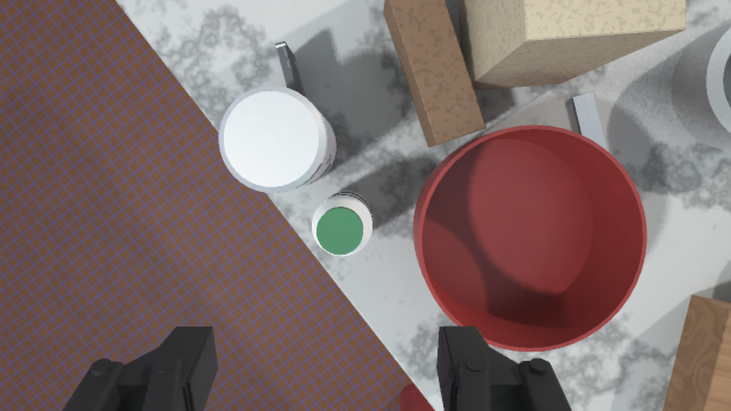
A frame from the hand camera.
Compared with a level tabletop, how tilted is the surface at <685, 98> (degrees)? 90°
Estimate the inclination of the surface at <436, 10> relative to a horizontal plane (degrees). 0°
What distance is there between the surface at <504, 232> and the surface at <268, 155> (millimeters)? 219 millimeters
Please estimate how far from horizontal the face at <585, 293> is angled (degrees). 88°
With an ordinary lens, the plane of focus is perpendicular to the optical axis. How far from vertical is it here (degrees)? 86°
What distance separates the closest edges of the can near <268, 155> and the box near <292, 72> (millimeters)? 4 millimeters
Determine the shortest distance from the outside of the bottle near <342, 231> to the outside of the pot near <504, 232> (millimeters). 32 millimeters
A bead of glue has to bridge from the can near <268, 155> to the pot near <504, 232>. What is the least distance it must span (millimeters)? 73 millimeters
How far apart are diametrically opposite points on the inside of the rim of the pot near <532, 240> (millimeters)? 152 millimeters
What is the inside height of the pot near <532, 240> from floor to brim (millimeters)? 79 millimeters
